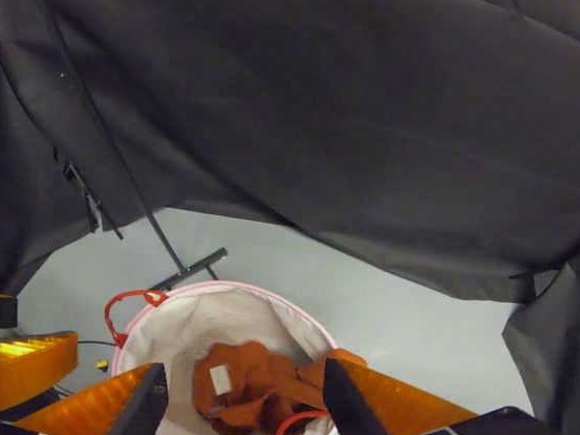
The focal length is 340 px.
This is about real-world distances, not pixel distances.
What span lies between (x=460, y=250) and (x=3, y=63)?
1.468 m

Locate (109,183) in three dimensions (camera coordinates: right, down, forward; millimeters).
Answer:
(-622, -139, 1018)

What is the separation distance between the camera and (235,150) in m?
0.820

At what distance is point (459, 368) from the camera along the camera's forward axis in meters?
0.850

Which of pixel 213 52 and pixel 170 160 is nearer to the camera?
pixel 213 52

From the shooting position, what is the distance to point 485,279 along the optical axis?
0.992 metres

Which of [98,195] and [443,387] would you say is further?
[98,195]

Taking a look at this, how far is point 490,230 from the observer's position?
774 millimetres

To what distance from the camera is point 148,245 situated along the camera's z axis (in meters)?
1.107

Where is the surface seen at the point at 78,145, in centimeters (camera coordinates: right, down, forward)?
(-66.0, -26.6, 86.7)

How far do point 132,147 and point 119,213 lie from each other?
0.350 metres

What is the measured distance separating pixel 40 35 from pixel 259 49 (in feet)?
1.994

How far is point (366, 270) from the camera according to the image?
41.96 inches

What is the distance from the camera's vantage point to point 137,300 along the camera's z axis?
37.92 inches

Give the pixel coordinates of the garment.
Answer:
[251, 389]

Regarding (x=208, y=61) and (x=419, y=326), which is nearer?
(x=208, y=61)

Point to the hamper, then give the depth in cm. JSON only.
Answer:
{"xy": [216, 322], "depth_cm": 65.2}

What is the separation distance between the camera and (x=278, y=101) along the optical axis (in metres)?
0.657

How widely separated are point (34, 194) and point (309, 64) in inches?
40.11
